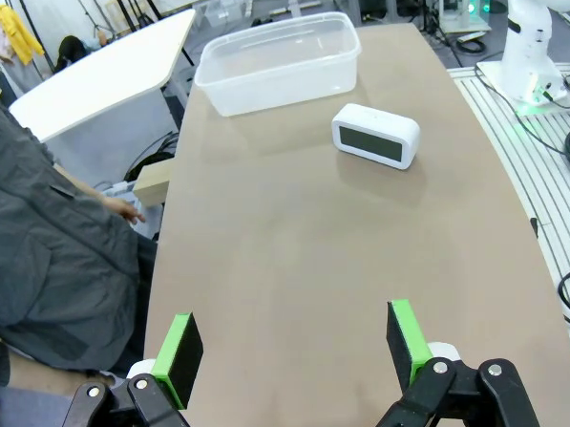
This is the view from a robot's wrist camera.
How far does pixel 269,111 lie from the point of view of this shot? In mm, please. Somewhere near 695 millimeters.
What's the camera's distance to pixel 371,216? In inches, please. Pixel 371,216 sits about 19.8 inches away.
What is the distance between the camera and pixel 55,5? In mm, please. That's 2721 millimeters.
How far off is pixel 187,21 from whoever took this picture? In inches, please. 45.9 inches or so.
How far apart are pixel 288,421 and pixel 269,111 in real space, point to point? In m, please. It's about 0.567 meters.
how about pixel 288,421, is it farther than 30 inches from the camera No.
